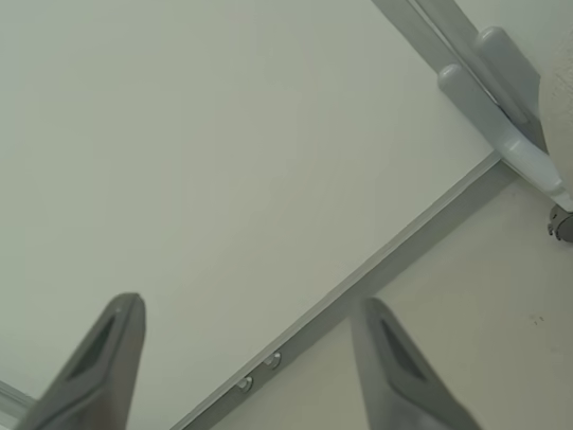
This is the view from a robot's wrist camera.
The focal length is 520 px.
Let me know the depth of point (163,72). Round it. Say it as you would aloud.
Seventy-five centimetres

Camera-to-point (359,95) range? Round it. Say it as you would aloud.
Eighty centimetres

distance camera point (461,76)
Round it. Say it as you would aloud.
Seventy-nine centimetres

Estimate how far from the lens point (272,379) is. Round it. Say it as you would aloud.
One hundred five centimetres

